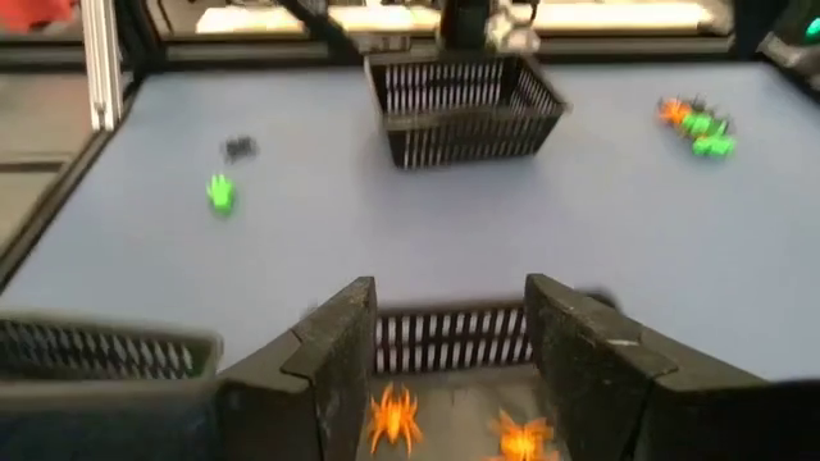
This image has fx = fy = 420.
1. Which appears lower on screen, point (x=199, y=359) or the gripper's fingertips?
Point (x=199, y=359).
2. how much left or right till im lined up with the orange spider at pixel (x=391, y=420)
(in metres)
Left by 0.020m.
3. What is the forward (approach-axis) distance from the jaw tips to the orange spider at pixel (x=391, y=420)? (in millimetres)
70mm.
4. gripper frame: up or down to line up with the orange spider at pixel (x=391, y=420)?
Down.
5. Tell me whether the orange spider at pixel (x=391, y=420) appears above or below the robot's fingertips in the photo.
Below.
